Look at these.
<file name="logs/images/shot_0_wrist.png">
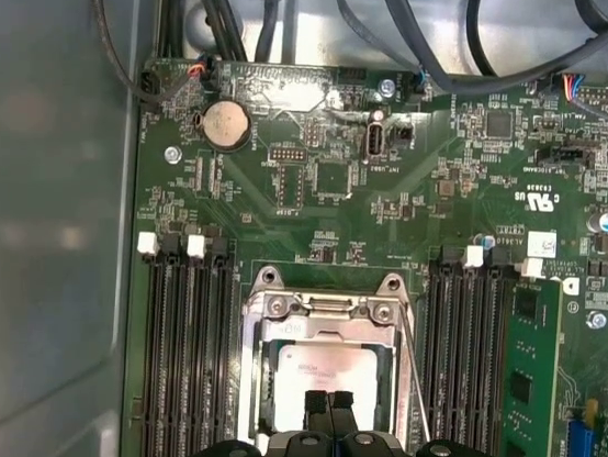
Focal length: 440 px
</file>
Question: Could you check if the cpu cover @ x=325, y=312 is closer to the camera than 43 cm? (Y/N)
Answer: Y

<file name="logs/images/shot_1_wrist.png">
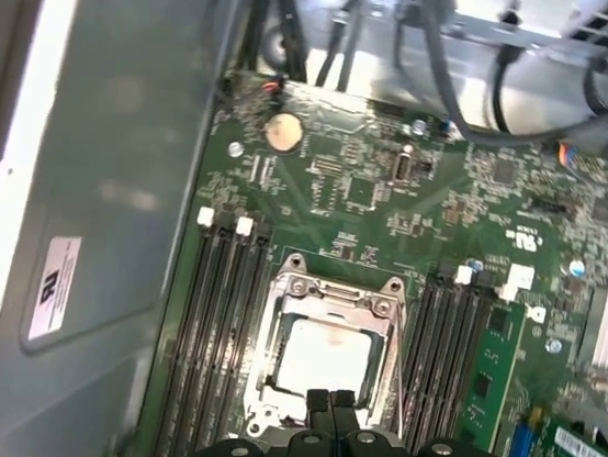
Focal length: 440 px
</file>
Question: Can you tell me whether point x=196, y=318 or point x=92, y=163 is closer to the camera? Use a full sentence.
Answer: The nearer to the camera, of point x=196, y=318 and point x=92, y=163, is point x=92, y=163.

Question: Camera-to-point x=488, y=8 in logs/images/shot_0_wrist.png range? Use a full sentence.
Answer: Measured from the camera, point x=488, y=8 in logs/images/shot_0_wrist.png is 21.2 cm away.

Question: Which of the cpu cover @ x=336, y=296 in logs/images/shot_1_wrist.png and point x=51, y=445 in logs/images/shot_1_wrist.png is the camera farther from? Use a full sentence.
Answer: Of the pair the cpu cover @ x=336, y=296 in logs/images/shot_1_wrist.png and point x=51, y=445 in logs/images/shot_1_wrist.png, the one farther out is the cpu cover @ x=336, y=296 in logs/images/shot_1_wrist.png.

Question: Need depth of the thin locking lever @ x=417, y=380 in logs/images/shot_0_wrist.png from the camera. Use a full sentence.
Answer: The distance from the camera to the thin locking lever @ x=417, y=380 in logs/images/shot_0_wrist.png is 19.1 cm.

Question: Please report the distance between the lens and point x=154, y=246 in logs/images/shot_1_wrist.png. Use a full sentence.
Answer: The z-distance from the camera to point x=154, y=246 in logs/images/shot_1_wrist.png is 20.5 cm.

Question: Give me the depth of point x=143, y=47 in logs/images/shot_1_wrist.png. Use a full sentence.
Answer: From where the picture was taken, point x=143, y=47 in logs/images/shot_1_wrist.png is about 14.2 cm away.

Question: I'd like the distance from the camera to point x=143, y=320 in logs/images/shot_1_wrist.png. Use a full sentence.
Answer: The distance from the camera to point x=143, y=320 in logs/images/shot_1_wrist.png comes out to 21.2 cm.

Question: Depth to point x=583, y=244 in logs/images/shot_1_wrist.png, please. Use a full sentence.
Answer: Looking through the camera, point x=583, y=244 in logs/images/shot_1_wrist.png is about 23.6 cm away.

